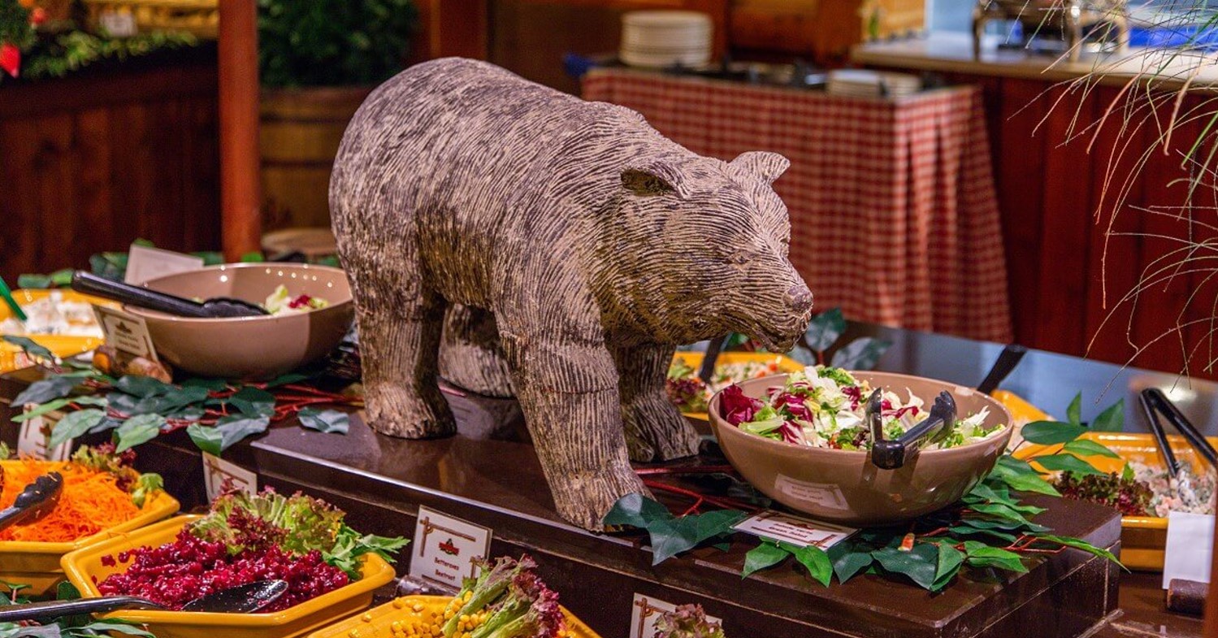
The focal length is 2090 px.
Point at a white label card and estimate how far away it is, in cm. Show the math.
Location: (795, 530)
Endpoints: (736, 523), (856, 531)
Span in the image = √((856 − 736)² + (531 − 523)²) = 120 px
True span ≈ 13.3 cm
Distance = focal length × true span / span in the image = 2090 × 13.3 / 120 = 231.6 cm
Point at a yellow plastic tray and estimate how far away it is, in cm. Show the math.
Location: (739, 358)
Endpoints: (674, 361), (803, 364)
Span in the image = √((803 − 674)² + (364 − 361)²) = 129 px
True span ≈ 19.0 cm
Distance = focal length × true span / span in the image = 2090 × 19.0 / 129 = 307.8 cm
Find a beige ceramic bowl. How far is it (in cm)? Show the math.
Location: (856, 470)
Endpoints: (732, 466), (1000, 453)
Span in the image = √((1000 − 732)² + (466 − 453)²) = 268 px
True span ≈ 28.8 cm
Distance = focal length × true span / span in the image = 2090 × 28.8 / 268 = 224.6 cm
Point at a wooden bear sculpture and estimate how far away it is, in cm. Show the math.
Location: (553, 263)
Endpoints: (334, 164), (791, 344)
Span in the image = √((791 − 334)² + (344 − 164)²) = 491 px
True span ≈ 55.9 cm
Distance = focal length × true span / span in the image = 2090 × 55.9 / 491 = 237.9 cm
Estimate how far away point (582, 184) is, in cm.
234.1
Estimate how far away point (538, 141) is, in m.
2.408
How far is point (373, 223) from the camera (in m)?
2.549
